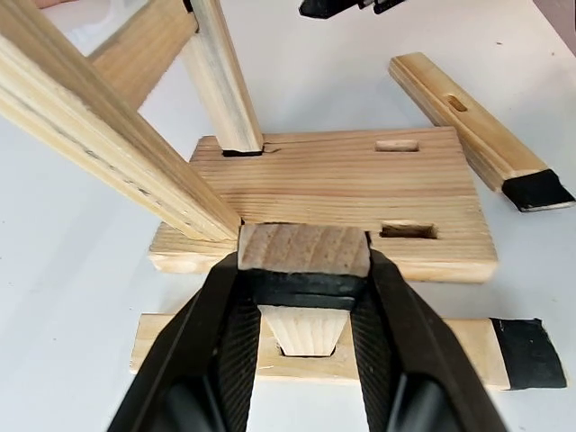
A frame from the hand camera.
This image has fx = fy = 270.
Question: So how much further back is the surface at [166, 274] than the surface at [42, 65], then?
a. 5 in
b. 10 in
Answer: a

Question: How far back from the lens is the surface at [143, 323]?
a. 5 in
b. 7 in
Answer: b

Question: What depth does the camera see the surface at [220, 181] at?
a. 8 in
b. 4 in
c. 6 in
d. 12 in
Answer: a

